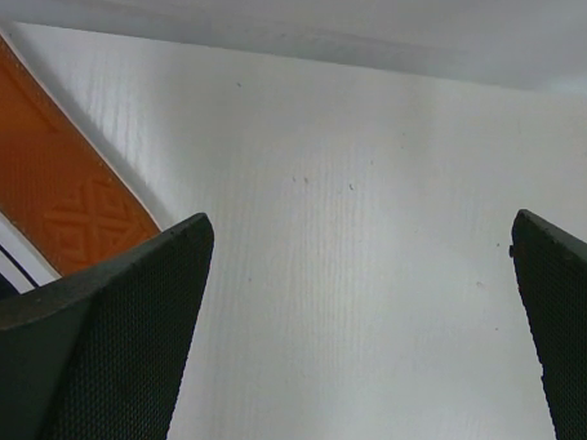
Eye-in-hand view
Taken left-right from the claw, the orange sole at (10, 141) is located 5.6 inches left.
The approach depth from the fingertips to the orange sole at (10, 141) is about 2.2 inches.
